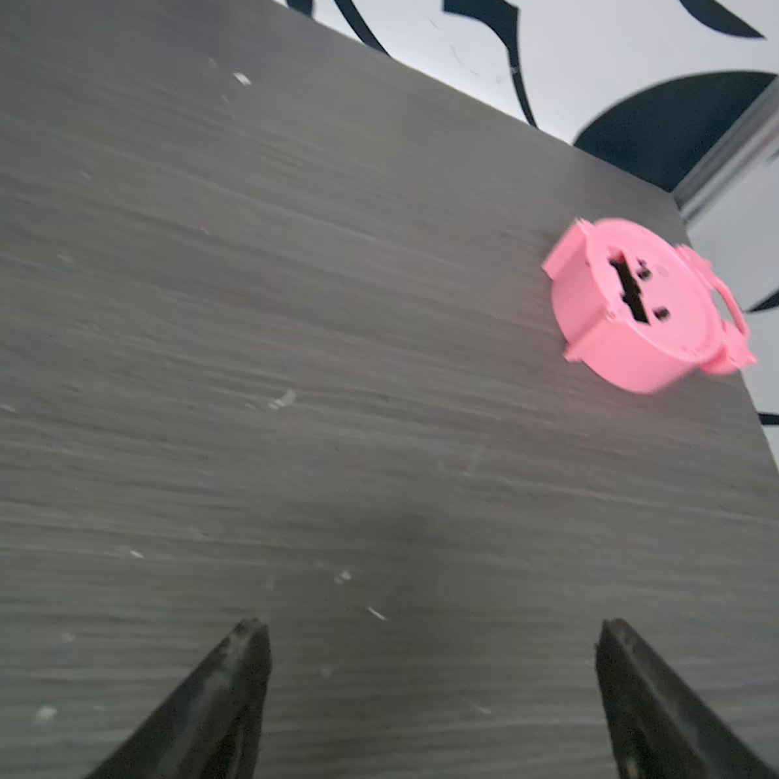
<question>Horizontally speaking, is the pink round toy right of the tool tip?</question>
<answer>Yes</answer>
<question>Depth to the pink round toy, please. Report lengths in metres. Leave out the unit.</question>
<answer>0.25</answer>
